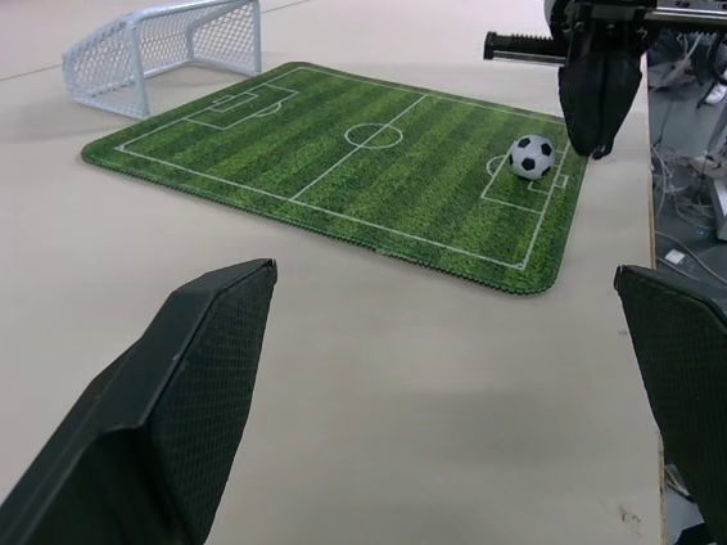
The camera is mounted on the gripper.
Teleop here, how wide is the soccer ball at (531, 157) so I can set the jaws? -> 2.1 cm
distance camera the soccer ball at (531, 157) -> 24.3 cm
